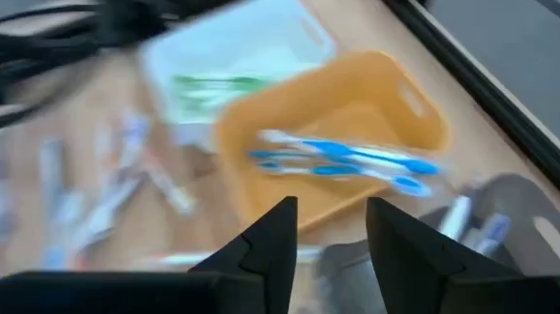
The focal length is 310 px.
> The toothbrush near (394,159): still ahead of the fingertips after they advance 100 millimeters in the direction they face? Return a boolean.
true
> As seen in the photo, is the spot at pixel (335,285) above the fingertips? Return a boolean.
false
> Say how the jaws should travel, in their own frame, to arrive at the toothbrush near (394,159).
right 7.1 centimeters, then down 4.6 centimeters, then forward 16.6 centimeters
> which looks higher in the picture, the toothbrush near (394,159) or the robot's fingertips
the toothbrush near (394,159)
